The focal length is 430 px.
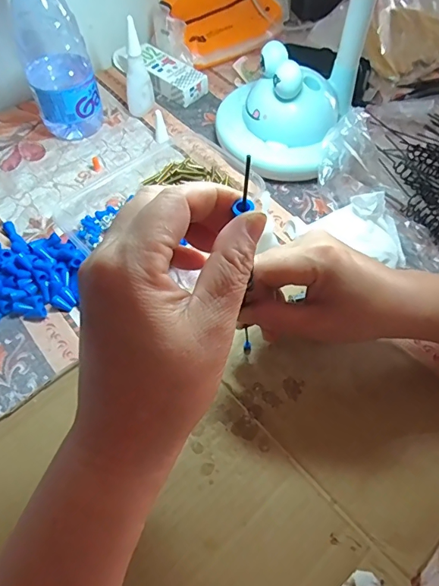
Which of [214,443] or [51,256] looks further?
[51,256]

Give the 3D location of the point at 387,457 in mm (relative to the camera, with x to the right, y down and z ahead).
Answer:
(115, 112, 298)

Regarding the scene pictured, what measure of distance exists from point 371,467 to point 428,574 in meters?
0.066

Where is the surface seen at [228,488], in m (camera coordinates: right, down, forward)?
(0.006, 0.127, 0.284)

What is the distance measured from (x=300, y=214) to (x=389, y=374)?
0.172m

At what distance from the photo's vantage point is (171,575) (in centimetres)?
25.6

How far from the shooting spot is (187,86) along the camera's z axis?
0.497 m

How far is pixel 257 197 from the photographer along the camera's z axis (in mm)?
424

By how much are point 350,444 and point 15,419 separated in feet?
0.770

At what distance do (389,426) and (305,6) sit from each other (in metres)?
0.576

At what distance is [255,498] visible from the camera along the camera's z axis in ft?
0.924

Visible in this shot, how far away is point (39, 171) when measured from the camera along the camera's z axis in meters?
0.447

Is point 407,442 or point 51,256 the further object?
point 51,256

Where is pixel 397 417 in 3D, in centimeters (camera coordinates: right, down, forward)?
(12.7, 8.8, 31.1)

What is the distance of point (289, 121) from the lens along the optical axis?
16.51 inches

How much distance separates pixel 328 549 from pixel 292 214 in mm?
276

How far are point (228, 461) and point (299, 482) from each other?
0.049 meters

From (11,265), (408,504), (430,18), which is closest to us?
(408,504)

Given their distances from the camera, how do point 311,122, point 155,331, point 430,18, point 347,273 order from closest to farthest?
point 155,331 < point 347,273 < point 311,122 < point 430,18

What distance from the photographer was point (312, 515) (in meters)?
0.279

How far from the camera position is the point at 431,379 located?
0.328m

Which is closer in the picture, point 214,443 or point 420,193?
point 214,443

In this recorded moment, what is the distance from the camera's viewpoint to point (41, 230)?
0.397 metres
